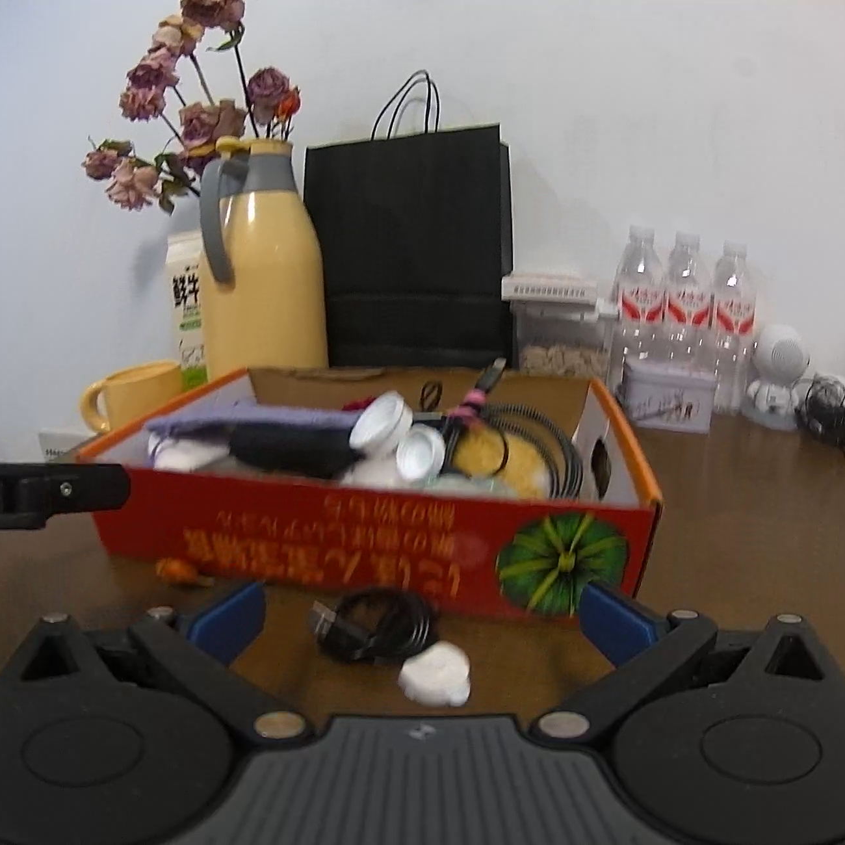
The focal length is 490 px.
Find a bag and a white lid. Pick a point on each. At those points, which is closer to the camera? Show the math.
Bag: at (414, 224), depth ≈ 50.3 cm
White lid: at (381, 426), depth ≈ 28.1 cm
Depths: 28.1 < 50.3
Closer to the camera: white lid
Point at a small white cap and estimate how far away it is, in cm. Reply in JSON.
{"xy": [435, 678], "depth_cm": 18.4}
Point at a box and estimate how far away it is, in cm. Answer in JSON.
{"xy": [670, 397], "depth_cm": 47.1}
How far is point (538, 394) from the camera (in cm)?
40.0
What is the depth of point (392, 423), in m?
0.281
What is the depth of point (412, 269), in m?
0.525
